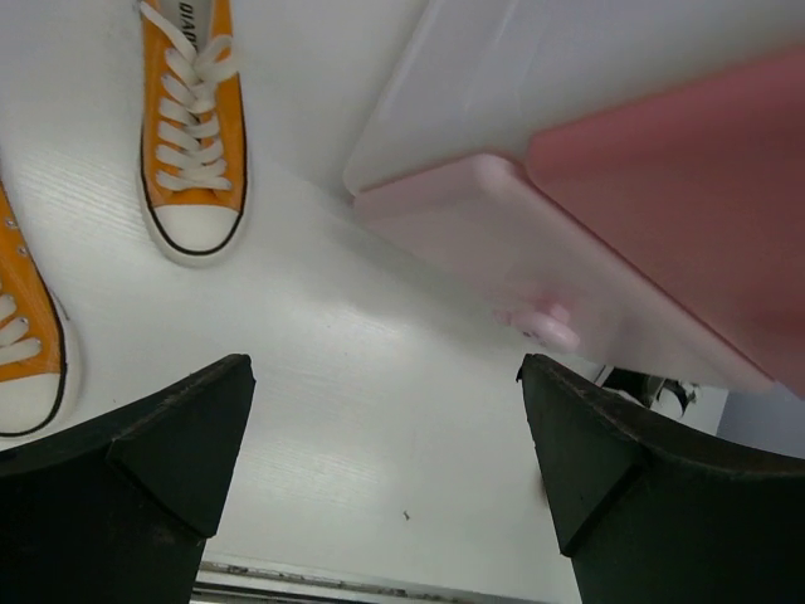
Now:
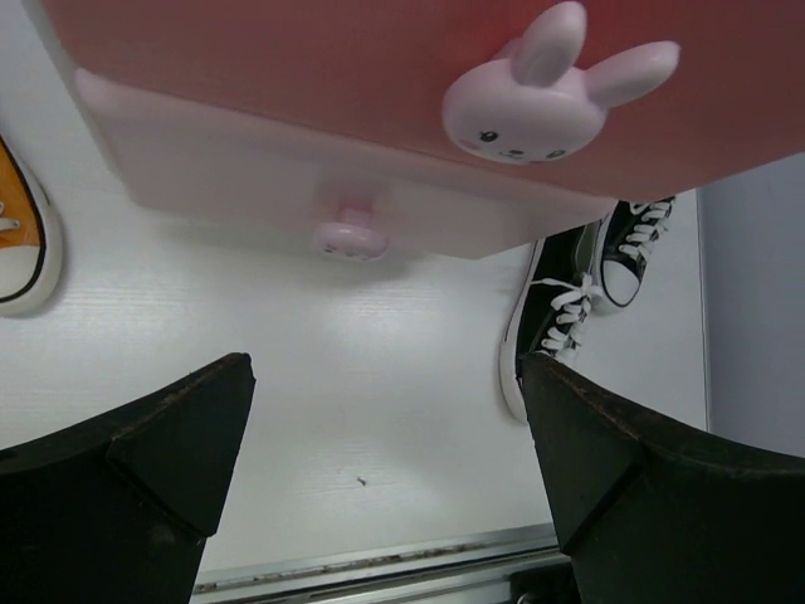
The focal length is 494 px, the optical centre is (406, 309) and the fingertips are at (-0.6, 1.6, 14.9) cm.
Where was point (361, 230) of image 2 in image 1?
[562, 327]
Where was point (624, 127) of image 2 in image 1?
out of view
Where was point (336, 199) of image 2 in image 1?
[539, 289]
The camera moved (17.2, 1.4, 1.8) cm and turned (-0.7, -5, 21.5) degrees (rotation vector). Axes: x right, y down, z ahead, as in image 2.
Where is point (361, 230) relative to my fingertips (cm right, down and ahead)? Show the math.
Match in image 1: (562, 327)
Lens distortion: small
With the camera's turn undone = (562, 327) rotated by (0.7, 5, -21.5) degrees = (604, 253)
Parallax in x = 604 − 361 = 243 px
Pixels from centre = 604 − 406 = 198 px
Depth = (focal length × move right − pixels from centre × move ahead) ÷ parallax = (494 × 17.2 − 198 × 1.8) ÷ 243 = (8496.8 − 356.4) ÷ 243 = 8140.4 ÷ 243 = 33.5 cm
Right of the camera = (x − centre x) × depth ÷ focal length = (361 − 406) × 33.5 ÷ 494 = -3.1 cm
Down from the camera = (y − centre y) × depth ÷ focal length = (230 − 309) × 33.5 ÷ 494 = -5.4 cm
From the fingertips = (right, down, depth) − fingertips = (-3.1, -5.4, 33.5) − (-0.6, 1.6, 14.9) = (-2.5, -7.0, 18.6) cm
Between the fingers? no
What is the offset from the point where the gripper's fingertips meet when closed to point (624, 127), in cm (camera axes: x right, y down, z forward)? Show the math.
Match in image 1: out of view, so can't triangulate
Depth ≈ 21.1 cm
Right of the camera = (x − centre x) × depth ÷ focal length = (624 − 406) × 21.1 ÷ 494 = 9.3 cm
Down from the camera = (y − centre y) × depth ÷ focal length = (127 − 309) × 21.1 ÷ 494 = -7.8 cm
From the fingertips = (right, down, depth) − fingertips = (9.3, -7.8, 21.1) − (-0.6, 1.6, 14.9) = (9.9, -9.4, 6.2) cm
Between the fingers? no
